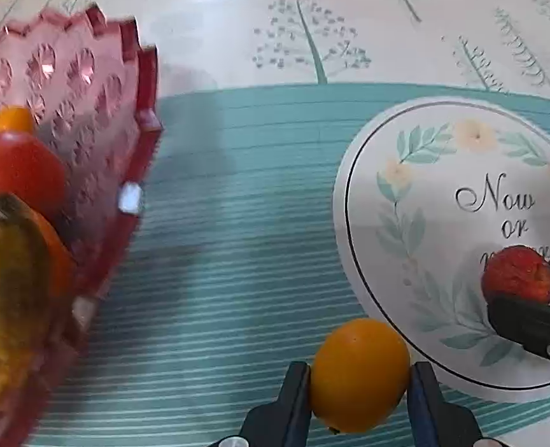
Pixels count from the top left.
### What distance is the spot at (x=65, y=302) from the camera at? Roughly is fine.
11 centimetres

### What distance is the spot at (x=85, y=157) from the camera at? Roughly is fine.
19 centimetres

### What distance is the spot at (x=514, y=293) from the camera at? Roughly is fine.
13 centimetres

